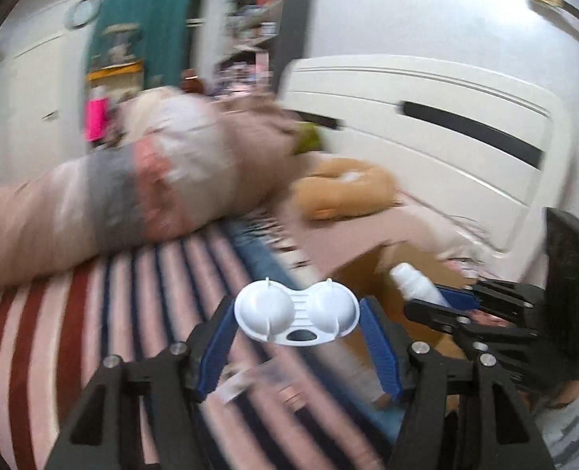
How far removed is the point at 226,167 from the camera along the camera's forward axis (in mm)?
553

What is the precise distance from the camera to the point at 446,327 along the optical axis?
13.4 cm

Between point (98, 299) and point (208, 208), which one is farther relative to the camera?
point (208, 208)

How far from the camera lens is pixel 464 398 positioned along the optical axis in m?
0.060

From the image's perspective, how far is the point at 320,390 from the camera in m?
0.311

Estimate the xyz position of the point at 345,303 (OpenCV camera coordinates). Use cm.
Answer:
(2.8, 3.4, 11.7)

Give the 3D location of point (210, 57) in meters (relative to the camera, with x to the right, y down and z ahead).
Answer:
(-0.932, -2.048, 2.174)

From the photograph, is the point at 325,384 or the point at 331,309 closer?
the point at 331,309

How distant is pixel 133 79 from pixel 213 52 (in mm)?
966

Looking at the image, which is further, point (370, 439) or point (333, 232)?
point (333, 232)

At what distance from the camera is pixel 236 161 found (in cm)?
56.5

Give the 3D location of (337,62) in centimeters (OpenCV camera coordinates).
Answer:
(21.5, -80.9, 92.3)

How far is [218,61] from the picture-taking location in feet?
7.040

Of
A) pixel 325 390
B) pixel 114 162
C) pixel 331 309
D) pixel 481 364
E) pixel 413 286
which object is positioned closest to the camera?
pixel 481 364

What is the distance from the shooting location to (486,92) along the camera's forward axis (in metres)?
0.442

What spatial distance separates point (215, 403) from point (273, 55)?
1.639 metres

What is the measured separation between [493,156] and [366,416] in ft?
2.304

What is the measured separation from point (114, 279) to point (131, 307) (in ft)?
0.364

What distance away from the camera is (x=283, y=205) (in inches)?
28.91

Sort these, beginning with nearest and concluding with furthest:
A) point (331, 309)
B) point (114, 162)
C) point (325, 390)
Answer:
point (331, 309) < point (325, 390) < point (114, 162)

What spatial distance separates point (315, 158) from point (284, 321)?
0.818 meters

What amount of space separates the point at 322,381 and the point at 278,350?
0.292 ft

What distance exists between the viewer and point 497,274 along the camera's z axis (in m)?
0.502
